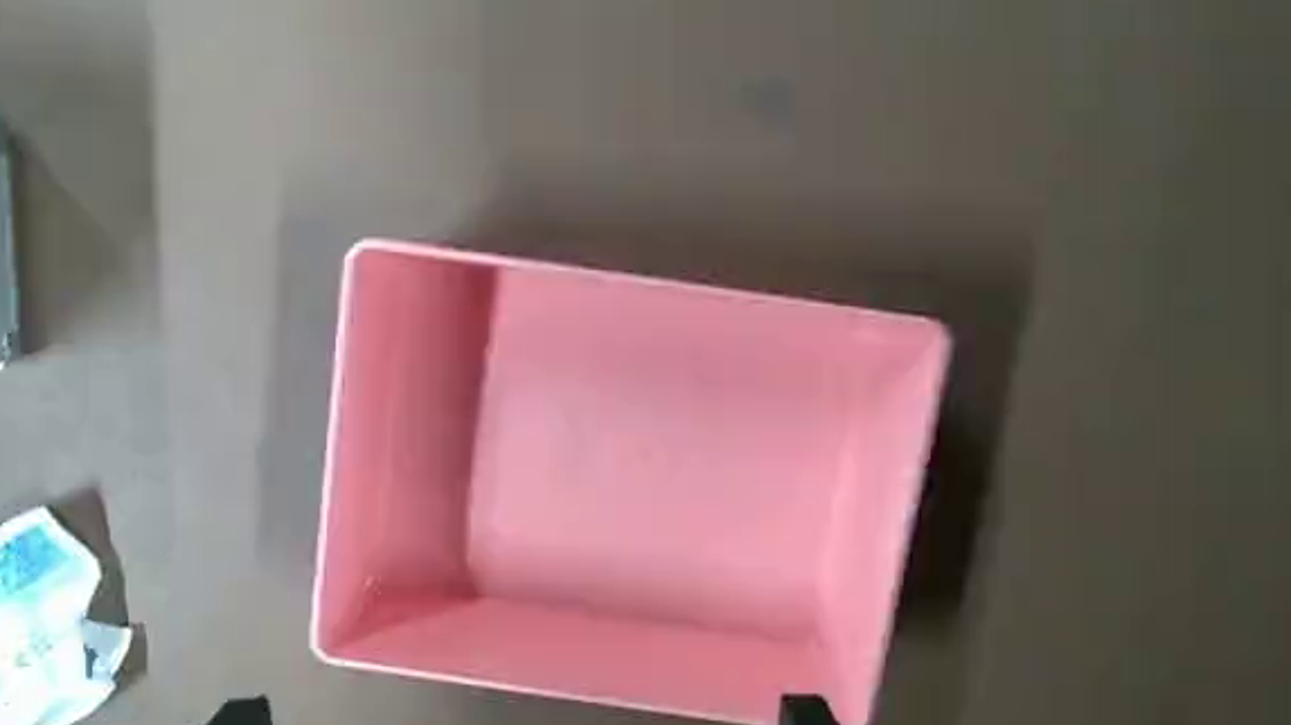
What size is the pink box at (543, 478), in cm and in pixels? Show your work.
Physical size ≈ 32.3 cm
Opposite edges: (328, 448), (908, 530)
Apparent size = √((908 − 328)² + (530 − 448)²) = 586 px
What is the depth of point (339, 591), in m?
0.521
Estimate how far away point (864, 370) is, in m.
0.557
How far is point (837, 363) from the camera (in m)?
0.559
